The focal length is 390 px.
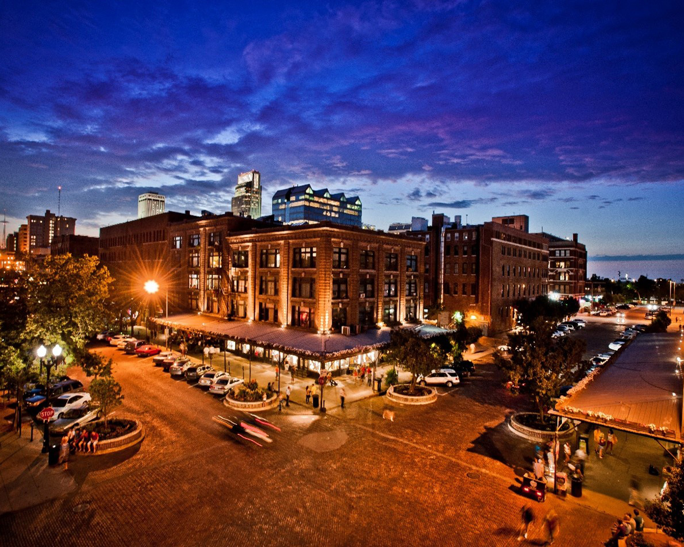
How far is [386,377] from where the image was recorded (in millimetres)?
33281

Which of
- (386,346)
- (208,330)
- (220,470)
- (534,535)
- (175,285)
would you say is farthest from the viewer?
(175,285)

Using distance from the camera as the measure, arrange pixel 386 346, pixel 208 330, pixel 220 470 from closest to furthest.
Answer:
pixel 220 470
pixel 386 346
pixel 208 330

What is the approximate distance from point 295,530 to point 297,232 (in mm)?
30084

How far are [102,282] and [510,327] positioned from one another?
6463 cm

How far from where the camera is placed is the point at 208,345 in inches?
1838

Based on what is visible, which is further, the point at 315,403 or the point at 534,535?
the point at 315,403

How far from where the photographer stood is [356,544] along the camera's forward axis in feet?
43.6

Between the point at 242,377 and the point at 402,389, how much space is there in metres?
14.7

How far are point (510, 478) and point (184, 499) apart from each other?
1425 cm

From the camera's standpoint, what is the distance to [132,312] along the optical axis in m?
58.5

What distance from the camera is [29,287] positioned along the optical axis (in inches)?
1112

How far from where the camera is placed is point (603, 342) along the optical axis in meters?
57.8

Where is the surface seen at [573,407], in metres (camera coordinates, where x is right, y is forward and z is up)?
(10.17, 17.05, -5.88)

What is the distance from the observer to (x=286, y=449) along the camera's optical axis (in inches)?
816

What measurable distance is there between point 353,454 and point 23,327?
25.0 metres

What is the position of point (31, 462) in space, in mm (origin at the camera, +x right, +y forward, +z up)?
(-15095, 18891, -9174)

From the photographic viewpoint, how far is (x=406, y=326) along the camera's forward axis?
4534 centimetres

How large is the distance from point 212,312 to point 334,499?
132 feet

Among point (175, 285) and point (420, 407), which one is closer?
point (420, 407)

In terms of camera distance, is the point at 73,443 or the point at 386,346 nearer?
the point at 73,443

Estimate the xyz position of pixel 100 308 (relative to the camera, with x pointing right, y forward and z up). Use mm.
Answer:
(-19417, 31234, -2840)

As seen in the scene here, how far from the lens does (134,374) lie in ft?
116
